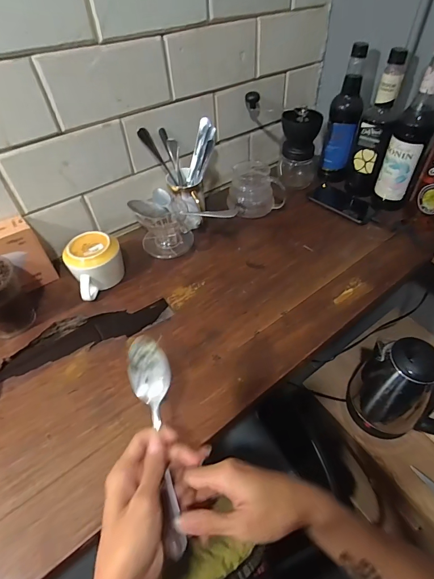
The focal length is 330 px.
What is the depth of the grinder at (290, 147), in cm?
76.4
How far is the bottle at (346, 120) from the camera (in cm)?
72.5
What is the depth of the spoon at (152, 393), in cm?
33.0
